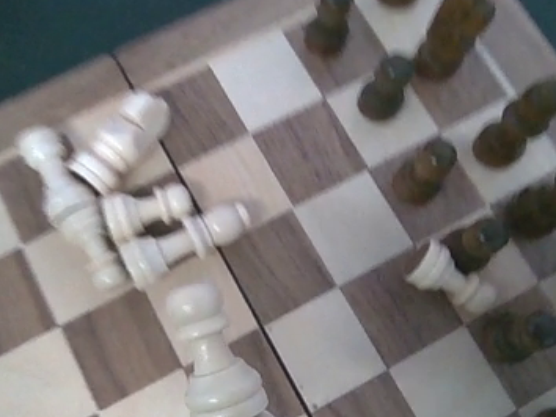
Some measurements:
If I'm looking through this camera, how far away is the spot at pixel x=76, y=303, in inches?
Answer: 7.7 in.
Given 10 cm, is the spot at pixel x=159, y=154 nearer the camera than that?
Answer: No.
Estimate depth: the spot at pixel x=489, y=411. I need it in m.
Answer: 0.193 m.
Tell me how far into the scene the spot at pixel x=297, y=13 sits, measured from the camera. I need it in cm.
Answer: 23.4 cm.
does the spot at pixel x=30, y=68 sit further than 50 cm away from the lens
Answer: No.
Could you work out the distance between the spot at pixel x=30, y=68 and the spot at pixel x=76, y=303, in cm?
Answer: 10.9 cm.
